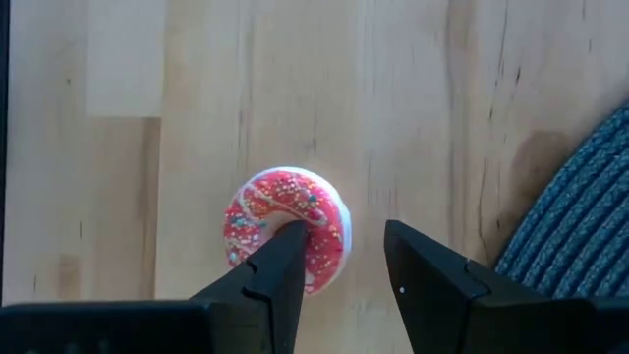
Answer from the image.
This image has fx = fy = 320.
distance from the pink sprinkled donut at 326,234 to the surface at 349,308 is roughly 4 centimeters
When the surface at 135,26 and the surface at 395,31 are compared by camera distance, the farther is the surface at 135,26.
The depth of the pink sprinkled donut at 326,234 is 11 centimeters.
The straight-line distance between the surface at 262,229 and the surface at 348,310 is 5 centimeters.
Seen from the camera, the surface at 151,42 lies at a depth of 15 centimeters.
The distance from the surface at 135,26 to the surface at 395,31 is 12 centimeters.
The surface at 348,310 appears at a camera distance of 12 centimeters.
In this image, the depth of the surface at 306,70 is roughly 13 centimeters.
